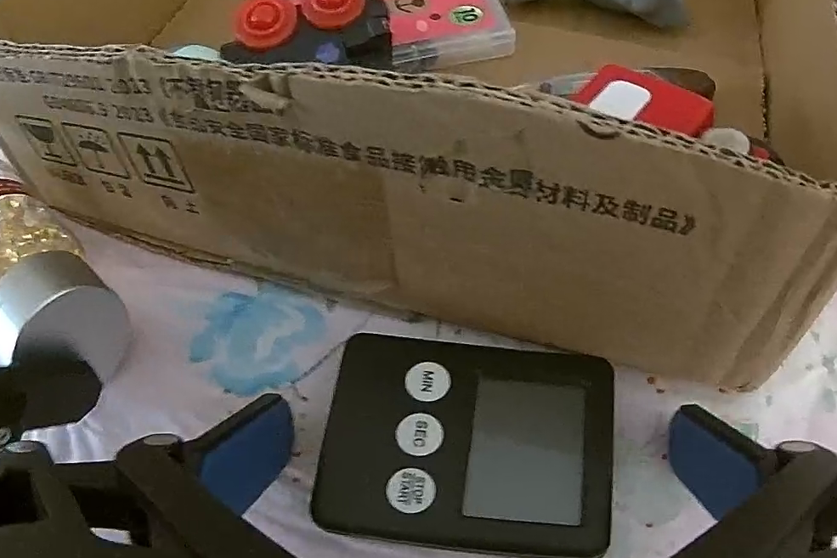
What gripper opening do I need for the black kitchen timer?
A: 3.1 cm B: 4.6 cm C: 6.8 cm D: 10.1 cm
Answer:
C
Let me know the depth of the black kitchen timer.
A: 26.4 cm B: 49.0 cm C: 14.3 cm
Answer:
C
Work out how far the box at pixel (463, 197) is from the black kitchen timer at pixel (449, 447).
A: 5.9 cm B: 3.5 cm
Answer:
A
